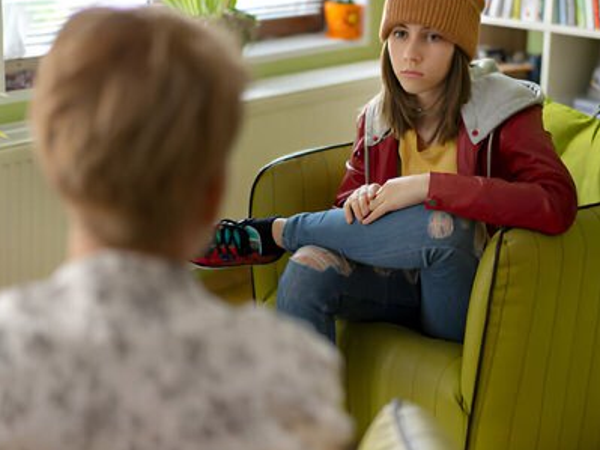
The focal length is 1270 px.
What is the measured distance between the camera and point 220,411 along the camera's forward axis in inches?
36.4

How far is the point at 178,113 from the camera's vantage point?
2.97ft

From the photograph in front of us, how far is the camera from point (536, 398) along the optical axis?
94.0 inches

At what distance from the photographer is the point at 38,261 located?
136 inches

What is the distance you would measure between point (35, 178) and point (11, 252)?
203mm

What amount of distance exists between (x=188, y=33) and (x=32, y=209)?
252 centimetres

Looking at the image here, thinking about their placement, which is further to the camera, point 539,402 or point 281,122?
point 281,122

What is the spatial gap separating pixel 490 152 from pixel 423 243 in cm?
25

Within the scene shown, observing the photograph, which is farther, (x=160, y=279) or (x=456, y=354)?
(x=456, y=354)

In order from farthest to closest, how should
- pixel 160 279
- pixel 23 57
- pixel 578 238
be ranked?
pixel 23 57
pixel 578 238
pixel 160 279

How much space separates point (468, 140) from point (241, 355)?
1599mm

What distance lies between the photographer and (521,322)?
2297 mm

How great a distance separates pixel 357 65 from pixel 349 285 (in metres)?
2.21

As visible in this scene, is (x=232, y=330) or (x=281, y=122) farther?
(x=281, y=122)

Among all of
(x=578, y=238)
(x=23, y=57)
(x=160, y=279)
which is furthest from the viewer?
(x=23, y=57)

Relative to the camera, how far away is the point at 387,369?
2493mm

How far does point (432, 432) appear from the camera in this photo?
127cm

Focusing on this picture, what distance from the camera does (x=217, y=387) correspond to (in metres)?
0.92

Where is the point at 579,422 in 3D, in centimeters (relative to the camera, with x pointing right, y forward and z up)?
(55, 248, -39)

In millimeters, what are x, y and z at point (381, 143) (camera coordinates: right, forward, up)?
(166, 2596, 167)

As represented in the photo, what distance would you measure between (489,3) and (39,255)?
1.77 meters

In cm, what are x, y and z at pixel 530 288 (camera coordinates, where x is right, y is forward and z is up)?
(42, 228, -11)

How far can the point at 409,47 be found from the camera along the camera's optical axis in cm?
247
